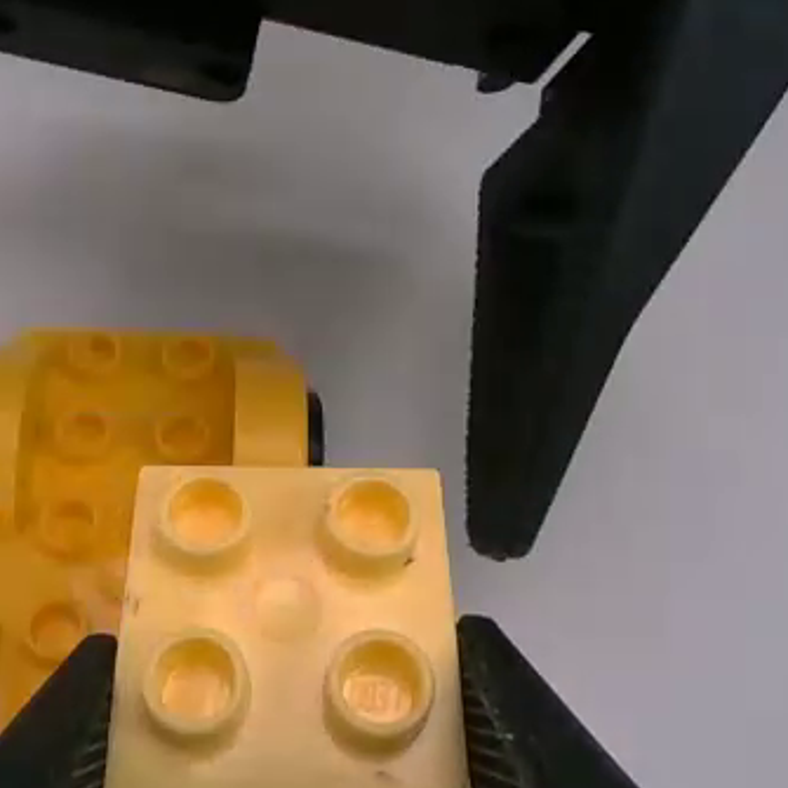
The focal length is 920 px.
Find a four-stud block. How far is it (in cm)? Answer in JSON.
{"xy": [285, 692], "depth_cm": 8.2}
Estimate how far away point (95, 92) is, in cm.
23.5
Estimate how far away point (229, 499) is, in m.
0.095
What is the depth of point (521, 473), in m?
0.123
